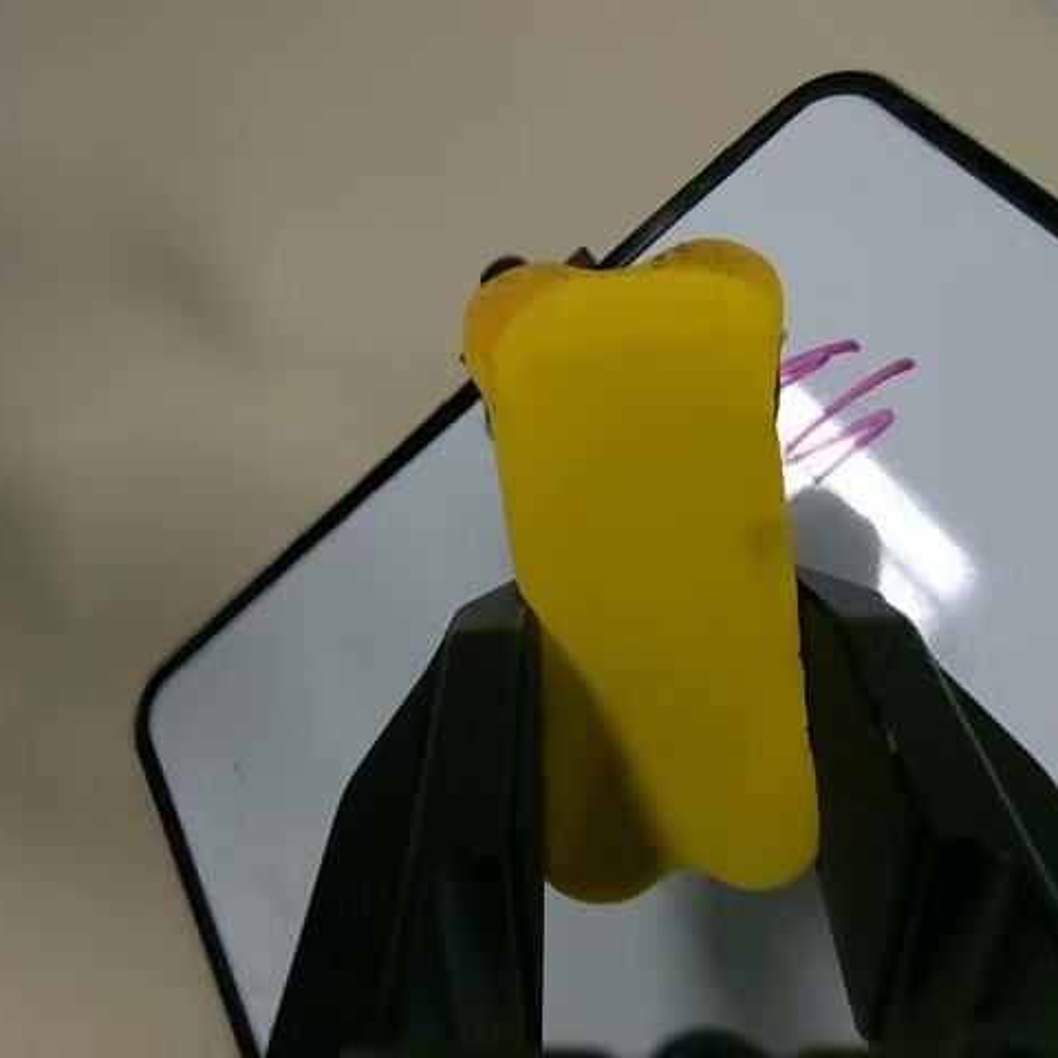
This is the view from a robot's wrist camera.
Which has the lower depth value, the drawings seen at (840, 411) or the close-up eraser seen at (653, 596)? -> The close-up eraser
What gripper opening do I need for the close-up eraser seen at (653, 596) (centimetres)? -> 2.6 cm
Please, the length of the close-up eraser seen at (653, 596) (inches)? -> 2.3 in
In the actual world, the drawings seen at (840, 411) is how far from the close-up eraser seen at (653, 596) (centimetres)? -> 7.5 cm
